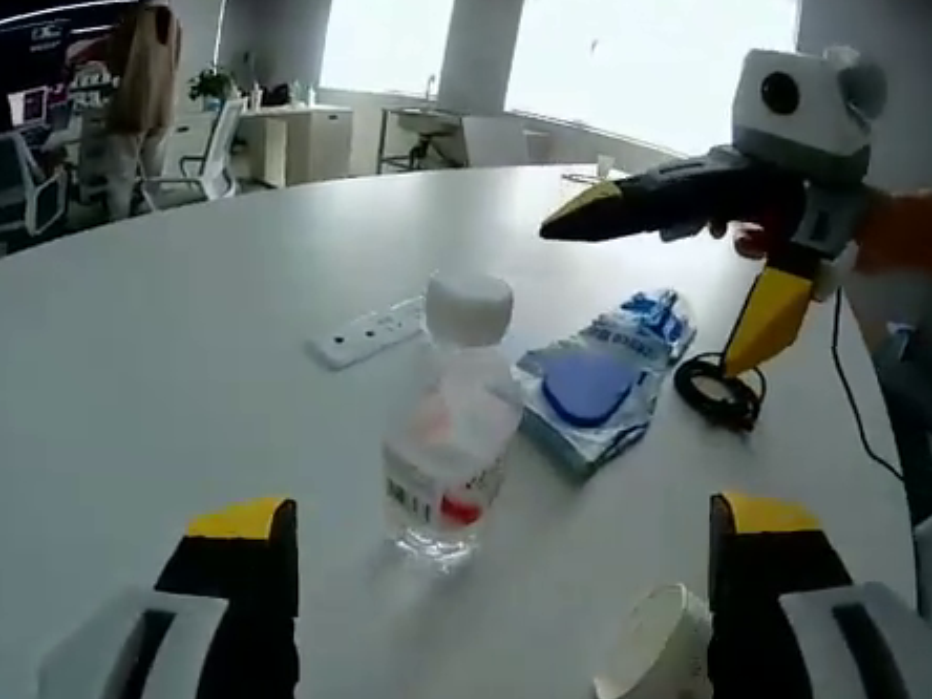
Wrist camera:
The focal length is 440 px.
the white cap @ (471,307) grasp width (cm) = 3.1
distance from the white power strip @ (387,328) to the paper cup @ (651,670) (cm) = 38.3
the paper cup @ (651,670) z distance from camera (cm) = 13.6
